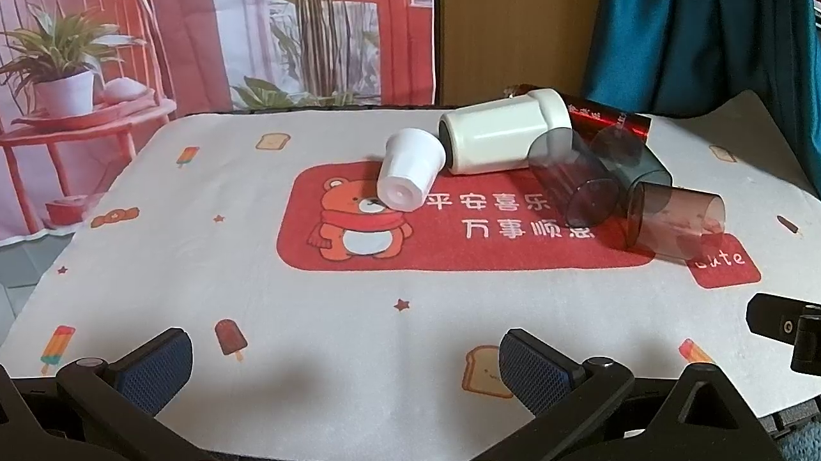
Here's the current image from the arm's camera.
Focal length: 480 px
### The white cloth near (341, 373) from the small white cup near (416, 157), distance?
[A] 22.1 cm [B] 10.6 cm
A

